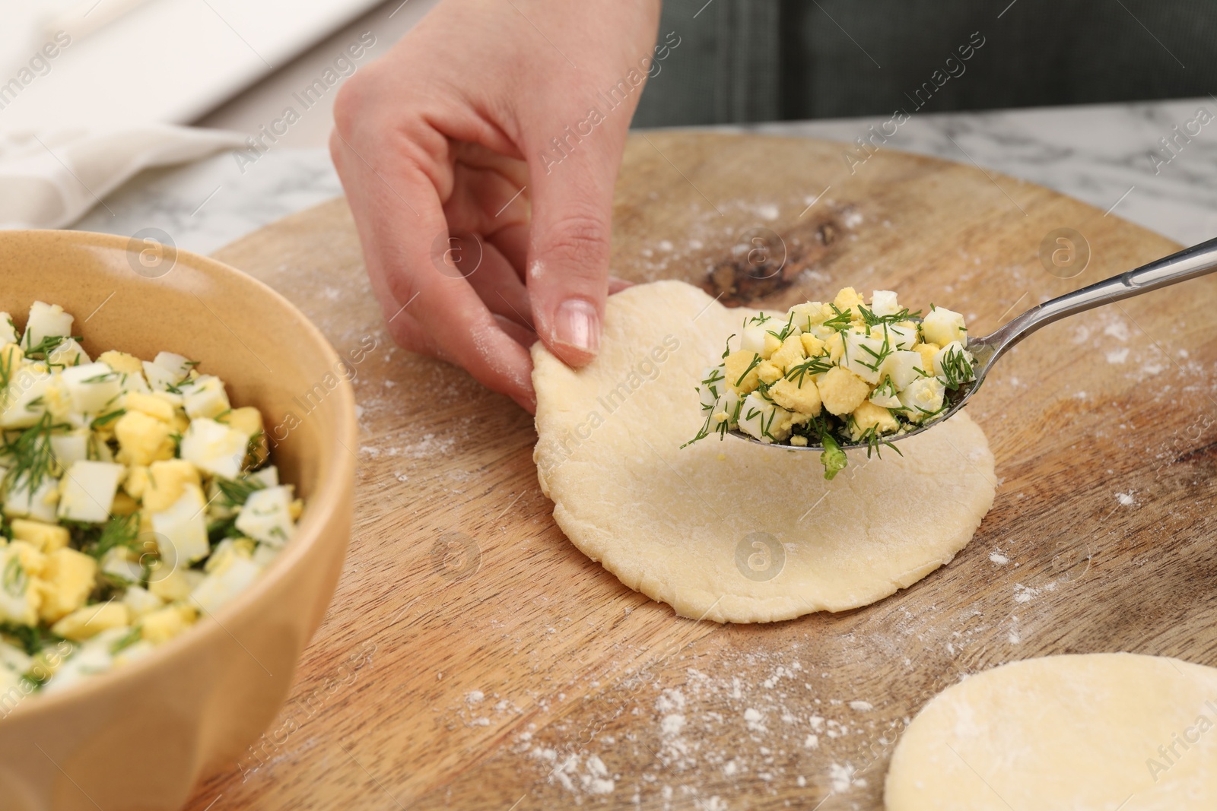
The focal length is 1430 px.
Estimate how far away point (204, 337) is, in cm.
29.7
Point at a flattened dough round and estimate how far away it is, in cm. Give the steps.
Location: (734, 486)
Edges: (537, 409), (949, 559)
Size in pixels = sqrt((949 - 537)^2 + (559 - 409)^2) = 438 px
Actual size: about 10.3 cm
Depth = focal length * actual size / size in pixels = 1430 * 10.3 / 438 = 33.6 cm
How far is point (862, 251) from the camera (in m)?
0.421
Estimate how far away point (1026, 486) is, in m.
0.345
